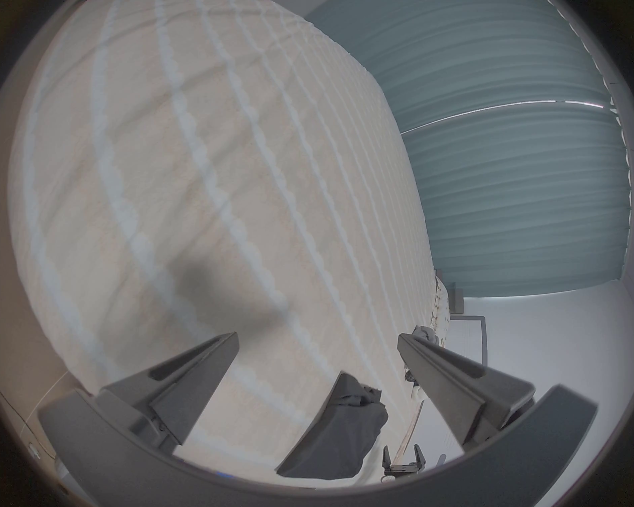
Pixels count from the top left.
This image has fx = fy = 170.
pixel (267,129) camera depth	17.9 cm.
d_depth(pixel (470,180), pixel (283,390))	86.8 cm.
farther from viewpoint pixel (369,349) vs pixel (229,229)	Pixel (369,349).
